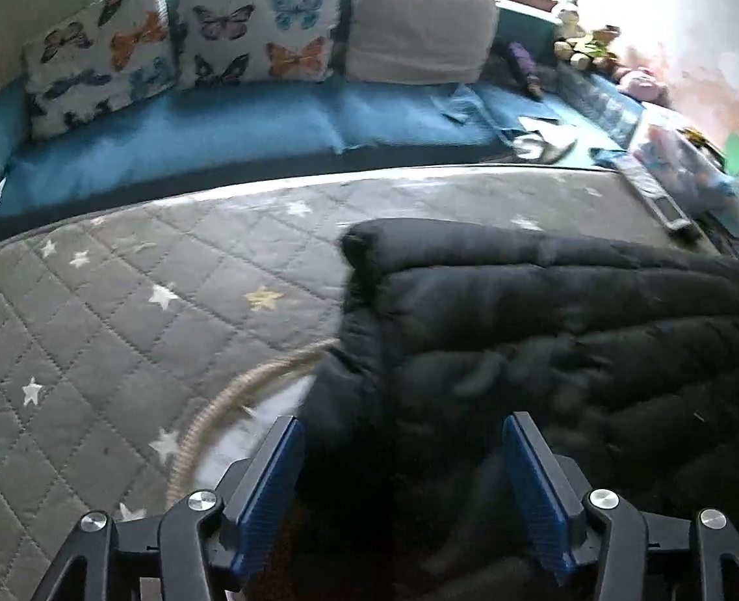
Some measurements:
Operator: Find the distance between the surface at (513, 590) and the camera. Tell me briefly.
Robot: Roughly 12.2 centimeters from the viewpoint.
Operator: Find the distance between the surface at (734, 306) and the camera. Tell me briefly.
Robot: Roughly 24.7 centimeters from the viewpoint.
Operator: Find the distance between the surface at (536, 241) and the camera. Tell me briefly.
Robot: Roughly 24.9 centimeters from the viewpoint.
